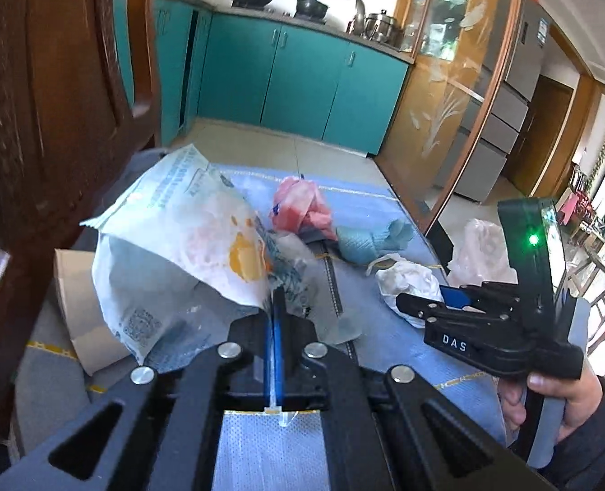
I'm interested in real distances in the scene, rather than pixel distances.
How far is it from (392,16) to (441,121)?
120.2 centimetres

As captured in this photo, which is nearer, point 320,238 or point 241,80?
point 320,238

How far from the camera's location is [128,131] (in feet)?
0.744

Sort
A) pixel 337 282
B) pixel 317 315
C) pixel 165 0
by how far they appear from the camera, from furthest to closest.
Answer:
pixel 165 0 > pixel 337 282 > pixel 317 315

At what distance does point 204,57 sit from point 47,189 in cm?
165.6

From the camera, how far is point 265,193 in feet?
1.191

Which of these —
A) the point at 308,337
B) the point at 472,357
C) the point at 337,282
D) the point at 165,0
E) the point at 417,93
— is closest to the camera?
the point at 308,337

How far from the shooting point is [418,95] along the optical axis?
1.387 metres

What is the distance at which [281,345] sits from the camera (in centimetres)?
8.7

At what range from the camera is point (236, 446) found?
0.142m

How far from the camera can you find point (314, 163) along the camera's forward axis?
61.23 inches

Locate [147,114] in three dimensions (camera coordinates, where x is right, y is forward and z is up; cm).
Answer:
(-18.6, 27.0, 15.9)

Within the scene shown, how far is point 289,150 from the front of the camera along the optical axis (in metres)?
1.602

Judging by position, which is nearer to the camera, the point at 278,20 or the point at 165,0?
the point at 165,0

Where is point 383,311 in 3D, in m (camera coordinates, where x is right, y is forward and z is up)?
(0.081, 0.262, -0.065)

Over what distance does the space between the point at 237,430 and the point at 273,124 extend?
177.7cm

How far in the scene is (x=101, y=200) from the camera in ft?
0.637

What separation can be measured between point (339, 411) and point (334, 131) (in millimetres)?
1868

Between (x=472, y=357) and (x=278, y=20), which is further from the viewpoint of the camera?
(x=278, y=20)

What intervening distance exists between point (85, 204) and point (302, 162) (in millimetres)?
1441

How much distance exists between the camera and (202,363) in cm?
7.2

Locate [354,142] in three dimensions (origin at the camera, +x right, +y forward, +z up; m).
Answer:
(0.374, 1.795, 0.705)

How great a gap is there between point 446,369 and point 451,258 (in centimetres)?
117.3
